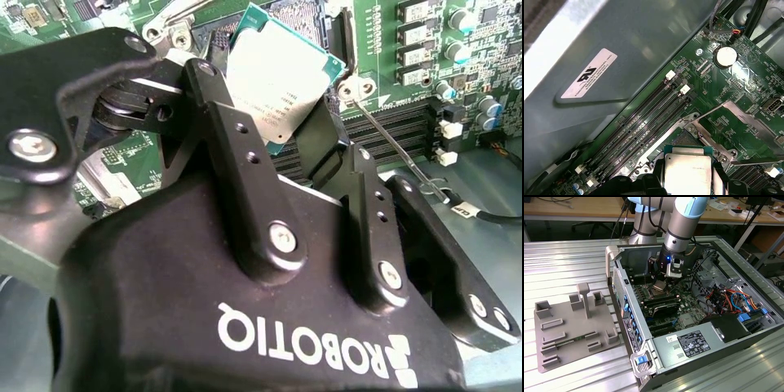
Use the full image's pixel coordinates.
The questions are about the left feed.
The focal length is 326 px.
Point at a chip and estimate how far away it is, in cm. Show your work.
Position in the image: (272, 77)
Edge pixels: (230, 44), (310, 110)
Apparent span = √((310 − 230)² + (110 − 44)²) = 104 px
Real span ≈ 4.7 cm
Depth = focal length × real span ÷ apparent span = 326 × 4.7 ÷ 104 = 14.7 cm
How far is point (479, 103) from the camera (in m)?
0.18
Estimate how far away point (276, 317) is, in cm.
6.4
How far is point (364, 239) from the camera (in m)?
0.08
